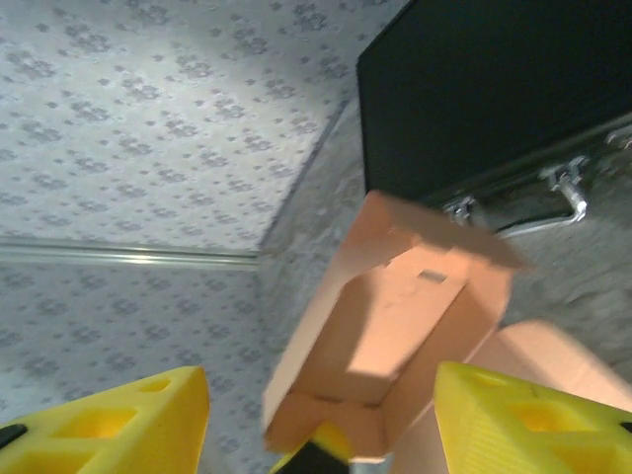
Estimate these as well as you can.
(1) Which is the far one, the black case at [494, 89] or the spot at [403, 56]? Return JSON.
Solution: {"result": "spot at [403, 56]"}
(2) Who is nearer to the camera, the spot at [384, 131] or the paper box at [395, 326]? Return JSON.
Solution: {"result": "paper box at [395, 326]"}
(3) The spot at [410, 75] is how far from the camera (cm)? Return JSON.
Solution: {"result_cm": 36.3}
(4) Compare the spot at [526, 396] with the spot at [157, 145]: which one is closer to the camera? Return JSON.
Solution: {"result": "spot at [526, 396]"}
